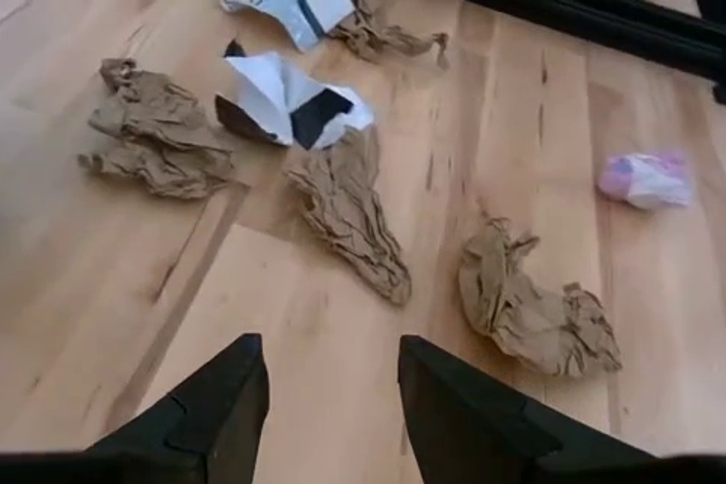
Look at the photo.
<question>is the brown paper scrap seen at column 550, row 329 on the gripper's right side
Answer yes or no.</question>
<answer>Yes.</answer>
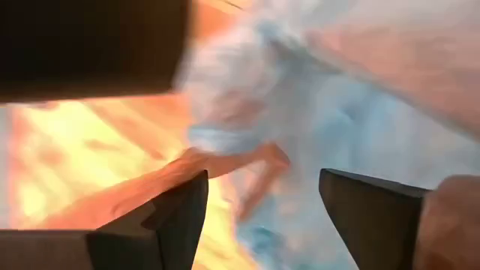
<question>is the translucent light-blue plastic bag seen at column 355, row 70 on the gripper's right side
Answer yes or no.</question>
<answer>Yes.</answer>
